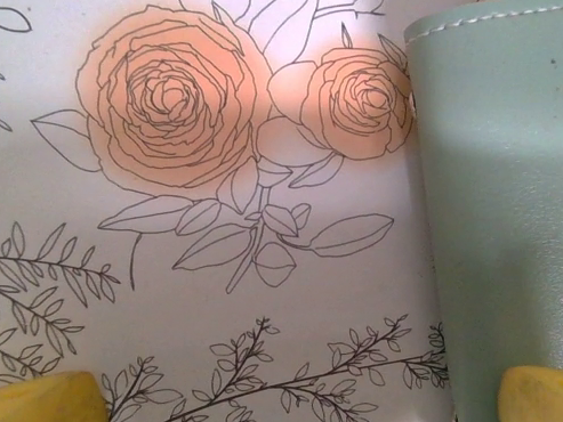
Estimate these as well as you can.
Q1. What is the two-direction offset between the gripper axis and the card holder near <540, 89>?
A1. right: 4.4 cm / up: 5.7 cm

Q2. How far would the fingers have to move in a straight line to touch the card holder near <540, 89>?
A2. 7.5 cm

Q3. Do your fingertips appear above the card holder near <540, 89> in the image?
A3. no

